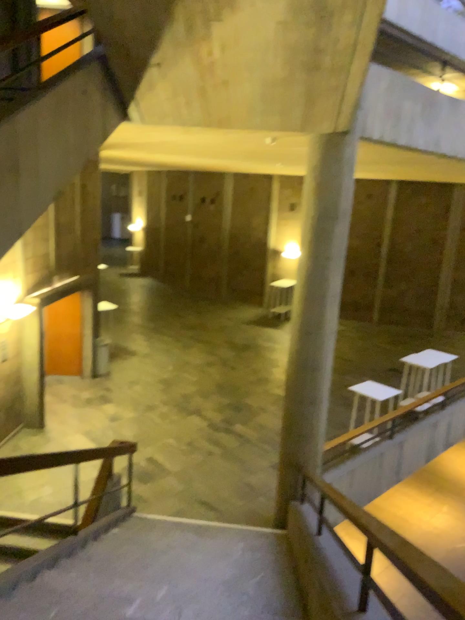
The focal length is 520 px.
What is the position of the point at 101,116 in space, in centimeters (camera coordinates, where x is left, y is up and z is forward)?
(119, 171, 475)

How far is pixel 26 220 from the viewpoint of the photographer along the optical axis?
11.9 feet

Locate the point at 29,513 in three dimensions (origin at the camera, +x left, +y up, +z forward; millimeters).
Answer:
(1477, -1534, 3789)

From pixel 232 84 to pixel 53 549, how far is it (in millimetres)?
4204

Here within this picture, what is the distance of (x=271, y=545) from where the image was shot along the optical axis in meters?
4.90

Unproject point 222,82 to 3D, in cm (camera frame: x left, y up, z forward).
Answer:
(8, 204, 480)

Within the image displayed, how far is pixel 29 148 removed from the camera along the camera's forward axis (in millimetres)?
3568

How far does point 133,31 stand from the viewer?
4219mm

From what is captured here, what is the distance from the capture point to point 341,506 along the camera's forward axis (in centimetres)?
262

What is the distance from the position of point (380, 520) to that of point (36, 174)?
10.3ft

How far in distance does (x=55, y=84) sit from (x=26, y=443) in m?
2.81

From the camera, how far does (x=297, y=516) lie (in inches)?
174

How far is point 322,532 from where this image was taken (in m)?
3.57

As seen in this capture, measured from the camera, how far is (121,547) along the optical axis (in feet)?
14.3

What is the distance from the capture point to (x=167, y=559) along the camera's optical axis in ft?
14.0

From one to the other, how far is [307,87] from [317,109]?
0.93 ft
